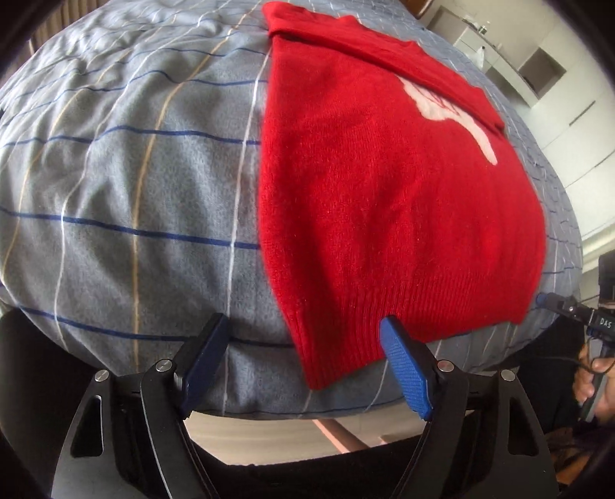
Point to a red sweater, then give the depth in inches.
(384, 199), 4.8 inches
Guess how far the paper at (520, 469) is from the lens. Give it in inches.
Not in the image.
At which pixel can you see a checked bed cover, and how far away, in inches?
(134, 173), 3.4 inches
